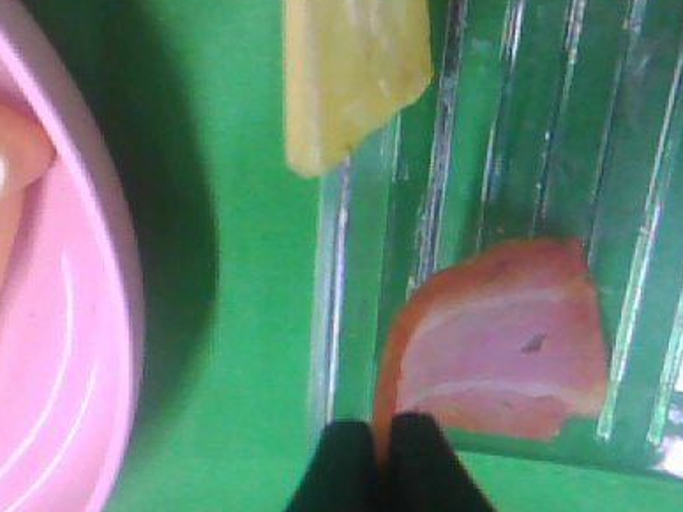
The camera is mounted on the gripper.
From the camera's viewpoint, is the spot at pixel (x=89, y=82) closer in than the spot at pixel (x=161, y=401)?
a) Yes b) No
a)

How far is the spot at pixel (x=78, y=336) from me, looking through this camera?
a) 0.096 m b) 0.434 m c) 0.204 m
c)

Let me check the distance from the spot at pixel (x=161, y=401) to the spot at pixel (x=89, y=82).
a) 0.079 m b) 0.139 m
a)

